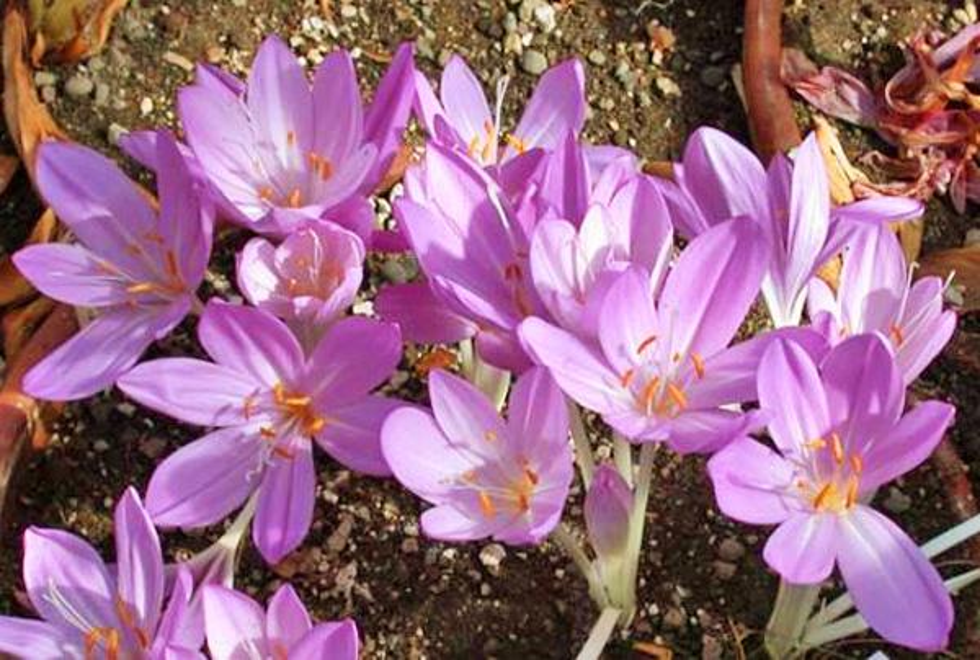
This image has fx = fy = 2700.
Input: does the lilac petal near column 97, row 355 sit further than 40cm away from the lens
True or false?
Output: True.
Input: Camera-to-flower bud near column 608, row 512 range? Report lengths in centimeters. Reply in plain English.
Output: In this image, the depth of the flower bud near column 608, row 512 is roughly 79.9cm.
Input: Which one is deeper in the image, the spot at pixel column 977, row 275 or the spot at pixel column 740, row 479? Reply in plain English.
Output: Between the spot at pixel column 740, row 479 and the spot at pixel column 977, row 275, the more distant from the lens is the spot at pixel column 977, row 275.
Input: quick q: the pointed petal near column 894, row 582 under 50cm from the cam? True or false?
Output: False.
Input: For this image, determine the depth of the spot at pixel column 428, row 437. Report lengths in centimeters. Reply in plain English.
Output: The depth of the spot at pixel column 428, row 437 is 77.7cm.
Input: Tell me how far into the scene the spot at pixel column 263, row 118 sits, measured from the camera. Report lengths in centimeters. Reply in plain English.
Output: The distance from the camera to the spot at pixel column 263, row 118 is 84.2cm.
